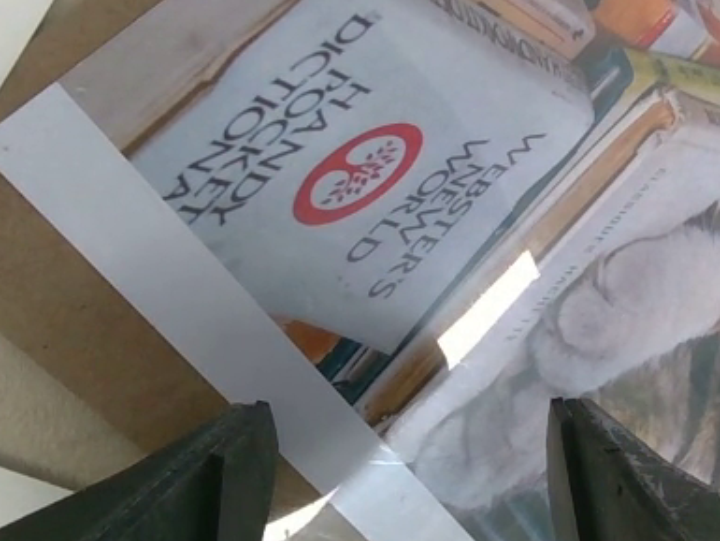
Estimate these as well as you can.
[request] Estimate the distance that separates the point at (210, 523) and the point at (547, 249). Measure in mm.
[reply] 94 millimetres.
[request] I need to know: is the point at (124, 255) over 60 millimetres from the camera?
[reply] Yep.
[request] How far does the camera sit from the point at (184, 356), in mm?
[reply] 149 millimetres.
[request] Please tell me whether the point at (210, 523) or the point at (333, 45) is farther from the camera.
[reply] The point at (333, 45).
